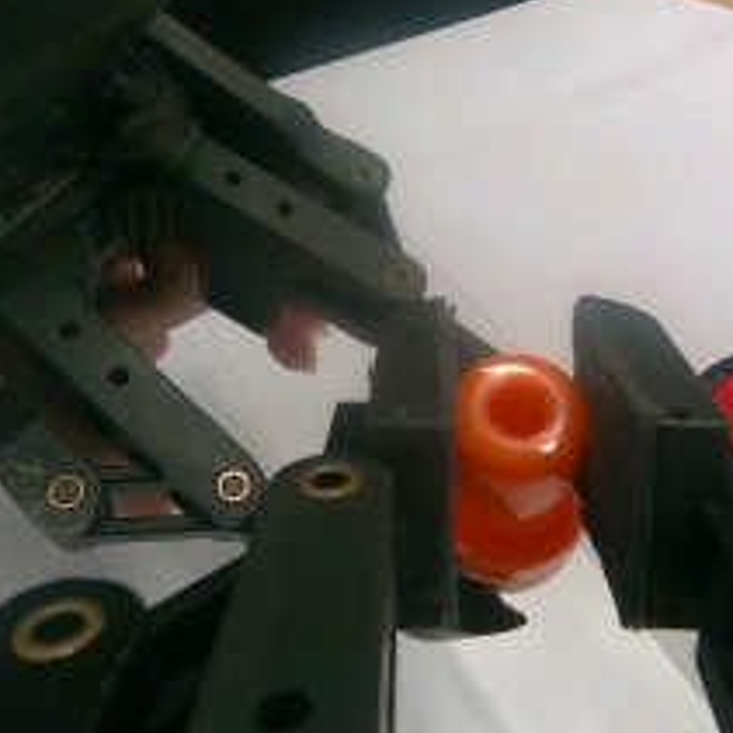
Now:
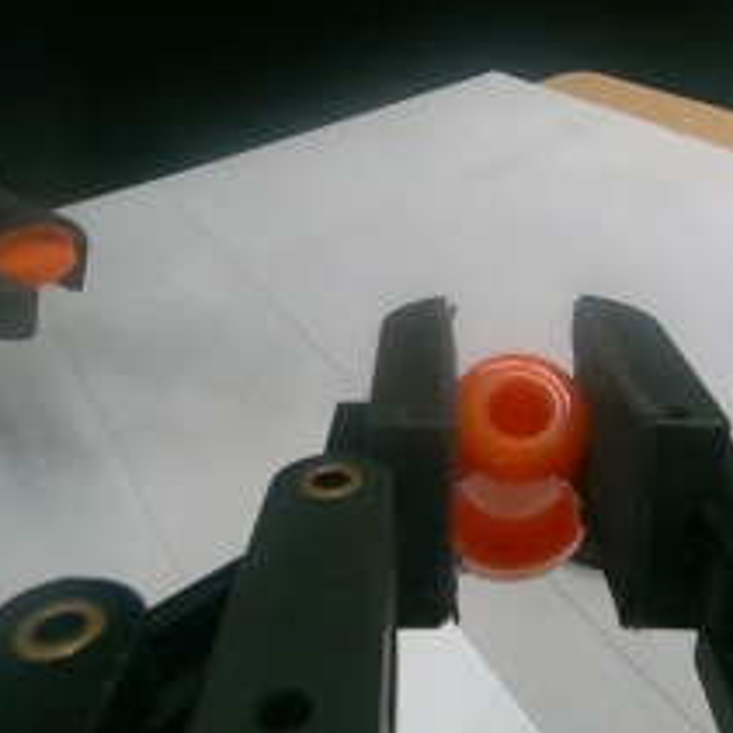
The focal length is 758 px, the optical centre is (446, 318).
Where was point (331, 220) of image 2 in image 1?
[448, 132]
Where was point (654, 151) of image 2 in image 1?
out of view
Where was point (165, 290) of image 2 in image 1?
hidden
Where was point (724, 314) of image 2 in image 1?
out of view
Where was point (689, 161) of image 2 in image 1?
out of view
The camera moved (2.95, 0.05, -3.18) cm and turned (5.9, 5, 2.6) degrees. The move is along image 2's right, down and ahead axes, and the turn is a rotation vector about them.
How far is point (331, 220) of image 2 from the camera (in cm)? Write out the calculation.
Same point in image 1: (448, 132)
Lens distortion: small
Without the rotation = (448, 132) rotated by (-5.9, -5, -2.6) degrees = (376, 214)
Disparity in x = 376 − 331 = 45 px
Pixels from centre = 376 − 446 = -70 px
Depth = (focal length × move right − pixels from centre × move ahead) ÷ disparity = (758 × 2.95 − (-70) × (-3.18)) ÷ 45 = (2236.1 − 222.6) ÷ 45 = 2013.5 ÷ 45 = 44.7 cm
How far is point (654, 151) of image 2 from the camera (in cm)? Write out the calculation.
Same point in image 1: out of view, so can't triangulate
Estimated depth ≈ 48.2 cm
